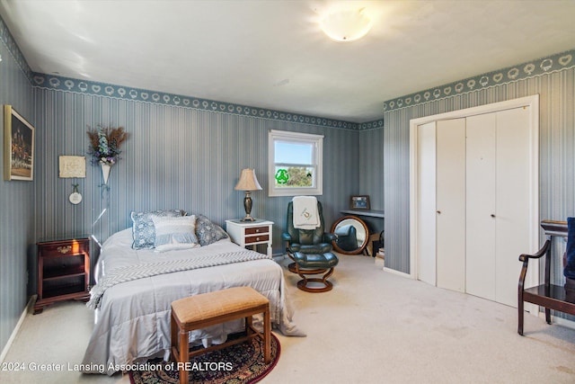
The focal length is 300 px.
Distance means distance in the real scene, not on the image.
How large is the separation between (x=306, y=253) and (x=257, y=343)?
1.52 meters

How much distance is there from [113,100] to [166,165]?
99 centimetres

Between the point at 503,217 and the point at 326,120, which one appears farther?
the point at 326,120

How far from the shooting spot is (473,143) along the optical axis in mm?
3492

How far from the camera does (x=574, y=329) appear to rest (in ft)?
8.77

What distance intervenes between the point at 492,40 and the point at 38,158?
183 inches

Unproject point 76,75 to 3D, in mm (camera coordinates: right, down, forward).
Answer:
(-2368, -1313, 3357)

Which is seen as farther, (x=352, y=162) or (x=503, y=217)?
(x=352, y=162)

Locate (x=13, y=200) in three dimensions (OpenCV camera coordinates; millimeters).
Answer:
(-2276, 67, 2477)

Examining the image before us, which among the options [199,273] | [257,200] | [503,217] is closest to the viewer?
[199,273]

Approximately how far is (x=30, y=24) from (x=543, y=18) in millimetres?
3851

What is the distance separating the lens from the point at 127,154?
3.80m

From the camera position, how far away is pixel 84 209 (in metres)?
3.56

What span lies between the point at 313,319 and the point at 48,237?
10.1 feet

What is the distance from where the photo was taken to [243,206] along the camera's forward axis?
4.68 meters

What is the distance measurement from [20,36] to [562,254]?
16.9 ft

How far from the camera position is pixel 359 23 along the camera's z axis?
83.7 inches

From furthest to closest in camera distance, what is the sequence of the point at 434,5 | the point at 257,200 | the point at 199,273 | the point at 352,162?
the point at 352,162 > the point at 257,200 > the point at 199,273 > the point at 434,5

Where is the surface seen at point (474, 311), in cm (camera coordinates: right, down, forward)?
(193, 123, 307)

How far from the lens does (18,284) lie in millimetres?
2672

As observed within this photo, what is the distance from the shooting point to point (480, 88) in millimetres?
3361

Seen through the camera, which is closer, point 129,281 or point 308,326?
point 129,281

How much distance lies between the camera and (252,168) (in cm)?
480
